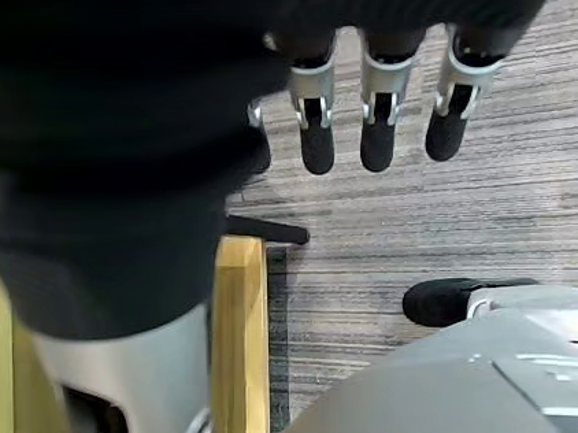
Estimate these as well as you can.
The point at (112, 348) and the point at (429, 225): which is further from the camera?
The point at (429, 225).
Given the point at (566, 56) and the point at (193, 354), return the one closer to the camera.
The point at (193, 354).
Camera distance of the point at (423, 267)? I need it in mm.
~581mm.
